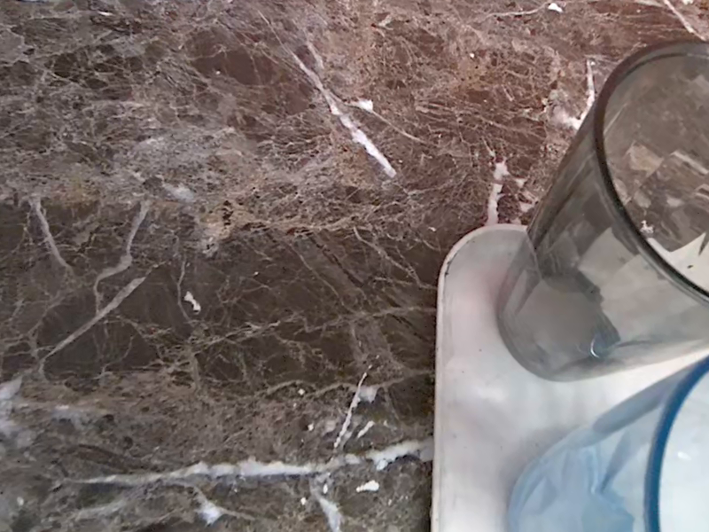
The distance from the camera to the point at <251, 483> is 25.5 cm.
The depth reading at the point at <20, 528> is 24.8 cm.
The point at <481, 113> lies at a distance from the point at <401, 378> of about 14.3 cm.
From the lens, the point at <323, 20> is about 33.3 cm away.
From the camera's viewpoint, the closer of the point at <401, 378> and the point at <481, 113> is the point at <401, 378>.
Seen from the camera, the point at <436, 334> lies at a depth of 27.8 cm.
